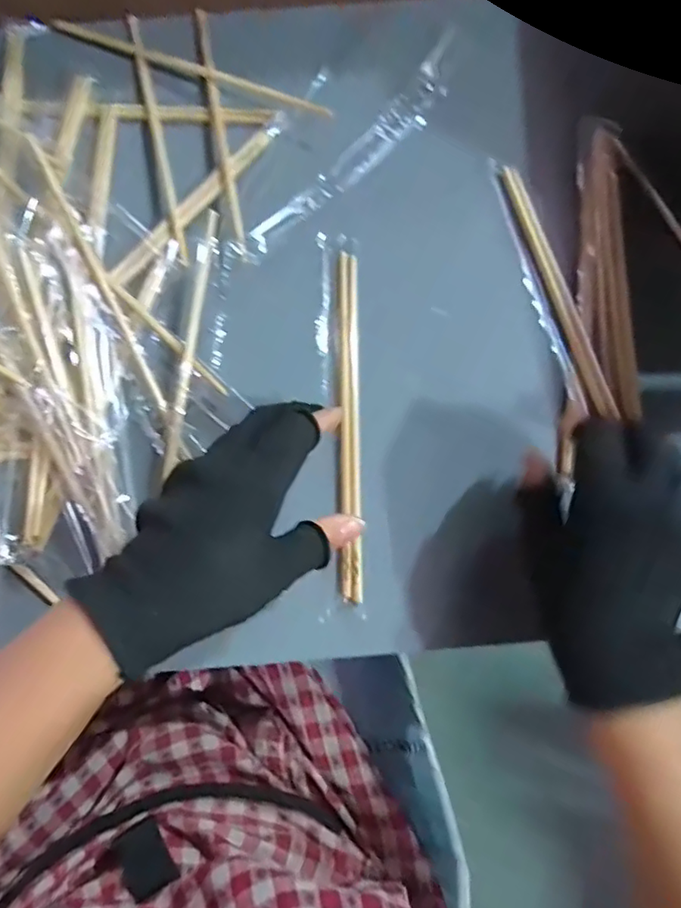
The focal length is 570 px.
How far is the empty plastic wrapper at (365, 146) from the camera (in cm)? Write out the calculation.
Endpoints: (454, 37), (250, 249)
Actual size ≈ 21.9 cm
Size in pixels = √((454 − 250)² + (249 − 37)²) = 294 px
Depth = focal length × actual size / size in pixels = 570 × 21.9 / 294 = 42.5 cm
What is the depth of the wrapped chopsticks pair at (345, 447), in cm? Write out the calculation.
Endpoints: (343, 246), (350, 604)
Actual size ≈ 24.1 cm
Size in pixels = √((350 − 343)² + (604 − 246)²) = 358 px
Depth = focal length × actual size / size in pixels = 570 × 24.1 / 358 = 38.4 cm
